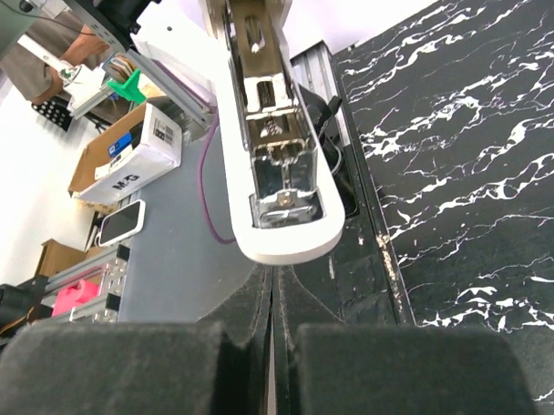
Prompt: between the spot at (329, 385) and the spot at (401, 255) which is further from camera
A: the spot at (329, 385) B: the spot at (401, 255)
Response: B: the spot at (401, 255)

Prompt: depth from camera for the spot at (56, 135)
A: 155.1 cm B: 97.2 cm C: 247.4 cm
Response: C: 247.4 cm

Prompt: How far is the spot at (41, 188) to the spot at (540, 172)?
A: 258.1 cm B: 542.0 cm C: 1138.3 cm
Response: A: 258.1 cm

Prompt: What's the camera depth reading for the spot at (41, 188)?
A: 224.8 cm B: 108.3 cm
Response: A: 224.8 cm

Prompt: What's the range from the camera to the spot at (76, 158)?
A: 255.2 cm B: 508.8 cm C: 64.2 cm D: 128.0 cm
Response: A: 255.2 cm

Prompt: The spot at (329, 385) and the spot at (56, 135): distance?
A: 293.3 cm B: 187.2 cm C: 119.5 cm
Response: A: 293.3 cm

